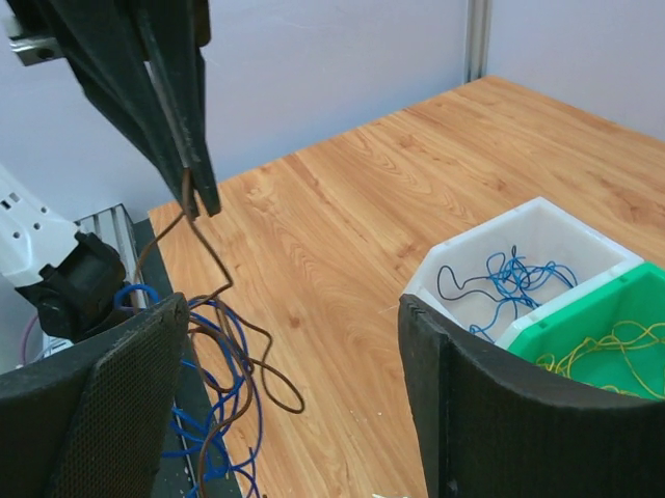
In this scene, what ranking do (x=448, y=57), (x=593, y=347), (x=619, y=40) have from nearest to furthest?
(x=593, y=347) < (x=619, y=40) < (x=448, y=57)

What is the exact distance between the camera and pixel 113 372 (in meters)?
0.088

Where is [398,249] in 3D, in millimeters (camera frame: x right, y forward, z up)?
(83, 571, -1)

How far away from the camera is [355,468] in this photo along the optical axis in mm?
382

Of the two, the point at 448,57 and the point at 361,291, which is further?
the point at 448,57

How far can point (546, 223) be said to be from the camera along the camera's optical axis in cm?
47.7

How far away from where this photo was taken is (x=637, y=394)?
15.43 inches

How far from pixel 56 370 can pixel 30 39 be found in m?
0.155

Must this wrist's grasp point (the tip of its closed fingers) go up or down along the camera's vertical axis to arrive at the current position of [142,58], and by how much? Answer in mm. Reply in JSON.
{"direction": "up", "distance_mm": 81}

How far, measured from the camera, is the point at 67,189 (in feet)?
2.257

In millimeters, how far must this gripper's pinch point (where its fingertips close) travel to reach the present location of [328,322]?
358

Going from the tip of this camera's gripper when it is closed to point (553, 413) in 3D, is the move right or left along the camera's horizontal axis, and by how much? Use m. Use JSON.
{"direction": "right", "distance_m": 0.040}

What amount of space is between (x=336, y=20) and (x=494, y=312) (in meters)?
0.540

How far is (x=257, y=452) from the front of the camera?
40.2 centimetres

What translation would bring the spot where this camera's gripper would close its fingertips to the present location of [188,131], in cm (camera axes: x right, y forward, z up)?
(-3.8, 0.5, 6.0)

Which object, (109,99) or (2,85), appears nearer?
(109,99)

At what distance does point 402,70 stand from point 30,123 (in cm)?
62.8

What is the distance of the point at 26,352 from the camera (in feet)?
1.738

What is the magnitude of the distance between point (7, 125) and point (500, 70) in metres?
0.845

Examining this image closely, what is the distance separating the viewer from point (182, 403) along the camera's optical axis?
1.509 ft

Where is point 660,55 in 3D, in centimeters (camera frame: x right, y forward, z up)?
(44.1, 61.5, 26.1)

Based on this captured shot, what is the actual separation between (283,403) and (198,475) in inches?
3.85

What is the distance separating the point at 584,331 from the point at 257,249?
39.3 centimetres

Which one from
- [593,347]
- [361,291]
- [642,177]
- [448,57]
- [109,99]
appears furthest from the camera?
[448,57]

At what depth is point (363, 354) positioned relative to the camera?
46.4 cm

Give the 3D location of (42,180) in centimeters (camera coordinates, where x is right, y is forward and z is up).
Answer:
(-44.7, 66.2, 10.6)

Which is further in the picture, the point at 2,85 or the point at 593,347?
the point at 2,85
